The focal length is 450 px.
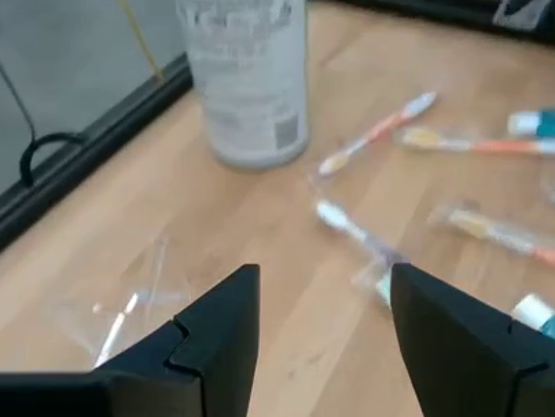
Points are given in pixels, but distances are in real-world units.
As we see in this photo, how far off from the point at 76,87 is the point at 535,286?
2.220m

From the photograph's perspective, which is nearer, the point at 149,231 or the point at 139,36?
the point at 149,231

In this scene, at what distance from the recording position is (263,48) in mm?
341

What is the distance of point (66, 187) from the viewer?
17.08 inches

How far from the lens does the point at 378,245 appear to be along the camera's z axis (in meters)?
0.365

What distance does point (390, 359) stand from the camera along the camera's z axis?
0.305 metres

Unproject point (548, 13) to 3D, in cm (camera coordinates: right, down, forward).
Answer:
(33.2, -23.9, 53.2)

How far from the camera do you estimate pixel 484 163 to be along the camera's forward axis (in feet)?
1.366

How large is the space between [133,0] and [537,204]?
2830mm

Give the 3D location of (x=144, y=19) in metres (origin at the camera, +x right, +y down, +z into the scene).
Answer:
(-0.748, -1.063, 2.493)

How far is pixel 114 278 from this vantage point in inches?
14.52

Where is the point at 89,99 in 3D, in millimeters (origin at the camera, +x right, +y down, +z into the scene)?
(-862, -499, 2040)

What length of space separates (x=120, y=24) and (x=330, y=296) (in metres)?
2.592

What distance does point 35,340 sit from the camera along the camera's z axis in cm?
33.9

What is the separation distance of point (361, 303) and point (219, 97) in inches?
8.11

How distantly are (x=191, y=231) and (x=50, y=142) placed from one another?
4.185 feet

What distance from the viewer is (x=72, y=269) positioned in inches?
14.92

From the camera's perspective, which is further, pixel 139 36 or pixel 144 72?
pixel 139 36

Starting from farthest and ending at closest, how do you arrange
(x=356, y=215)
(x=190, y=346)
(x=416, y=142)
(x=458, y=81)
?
(x=458, y=81) → (x=416, y=142) → (x=356, y=215) → (x=190, y=346)

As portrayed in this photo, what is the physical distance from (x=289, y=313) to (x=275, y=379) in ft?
0.164

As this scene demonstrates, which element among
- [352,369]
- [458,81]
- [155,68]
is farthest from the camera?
[155,68]

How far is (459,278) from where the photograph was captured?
341mm

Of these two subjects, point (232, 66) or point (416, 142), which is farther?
point (416, 142)
